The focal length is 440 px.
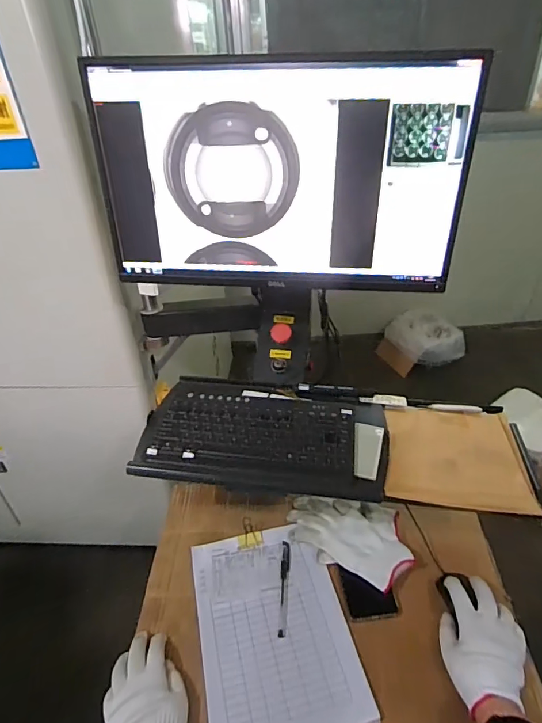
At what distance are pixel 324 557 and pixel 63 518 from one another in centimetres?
96.5

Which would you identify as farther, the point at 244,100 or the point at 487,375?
the point at 487,375

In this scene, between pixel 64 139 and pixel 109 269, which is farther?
pixel 109 269

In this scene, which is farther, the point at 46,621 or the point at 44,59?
the point at 46,621

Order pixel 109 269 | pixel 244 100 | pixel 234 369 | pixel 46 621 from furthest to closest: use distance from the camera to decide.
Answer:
pixel 234 369 → pixel 46 621 → pixel 109 269 → pixel 244 100

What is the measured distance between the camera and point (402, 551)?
0.70 m

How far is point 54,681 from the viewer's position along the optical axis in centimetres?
128.9

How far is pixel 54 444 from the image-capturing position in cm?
131.7

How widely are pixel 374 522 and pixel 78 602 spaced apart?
43.38 inches

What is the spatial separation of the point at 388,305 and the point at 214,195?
169.7 cm

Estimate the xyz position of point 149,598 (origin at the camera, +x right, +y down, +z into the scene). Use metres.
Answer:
(-0.192, 0.375, 0.702)

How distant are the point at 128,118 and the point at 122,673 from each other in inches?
30.55

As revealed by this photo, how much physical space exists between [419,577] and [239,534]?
0.30 metres

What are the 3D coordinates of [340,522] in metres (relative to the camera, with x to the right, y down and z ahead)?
(0.117, 0.271, 0.750)

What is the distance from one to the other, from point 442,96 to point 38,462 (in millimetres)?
1320

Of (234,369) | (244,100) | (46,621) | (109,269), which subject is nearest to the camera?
(244,100)

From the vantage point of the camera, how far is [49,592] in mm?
1368

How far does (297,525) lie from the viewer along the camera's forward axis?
0.77 m

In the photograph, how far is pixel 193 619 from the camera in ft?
2.21

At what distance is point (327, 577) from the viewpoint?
2.295 ft

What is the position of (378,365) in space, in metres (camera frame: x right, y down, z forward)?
(0.531, 0.021, 2.199)

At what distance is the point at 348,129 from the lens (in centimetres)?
62.2

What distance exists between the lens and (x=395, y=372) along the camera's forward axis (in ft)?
7.07
